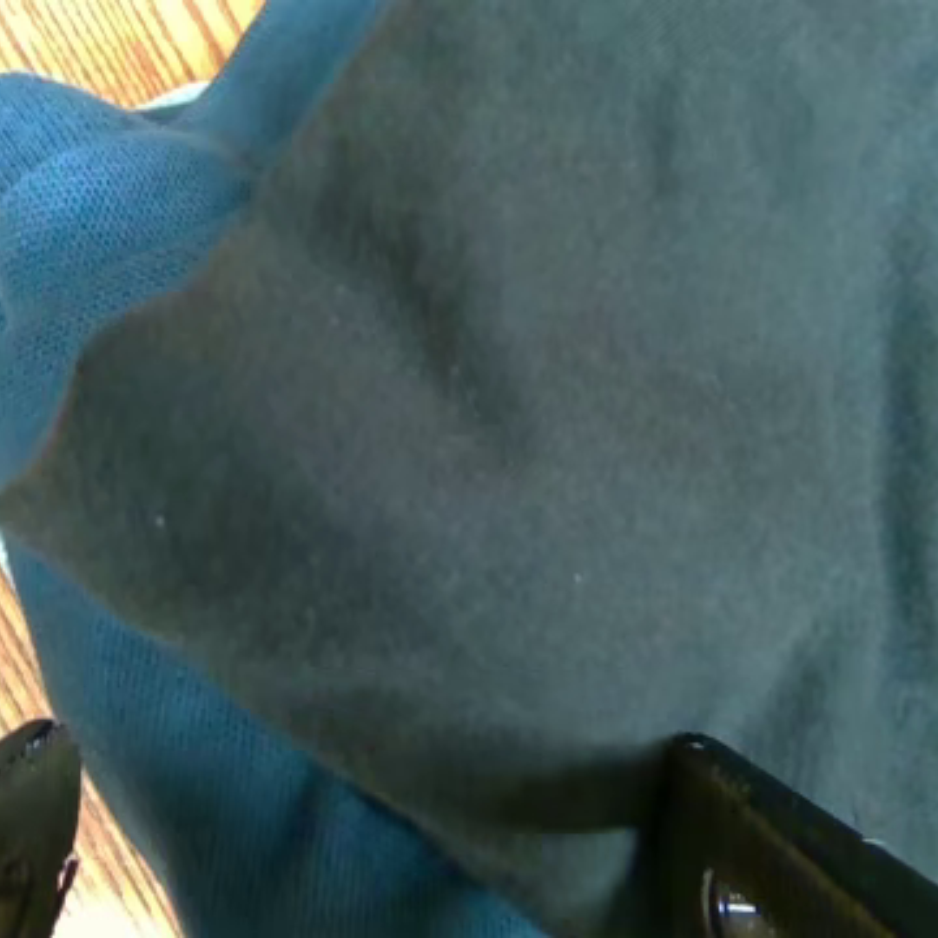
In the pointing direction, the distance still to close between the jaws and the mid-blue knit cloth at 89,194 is 0.042 meters.
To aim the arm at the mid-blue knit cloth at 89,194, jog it 0.036 meters left and 0.056 meters up.
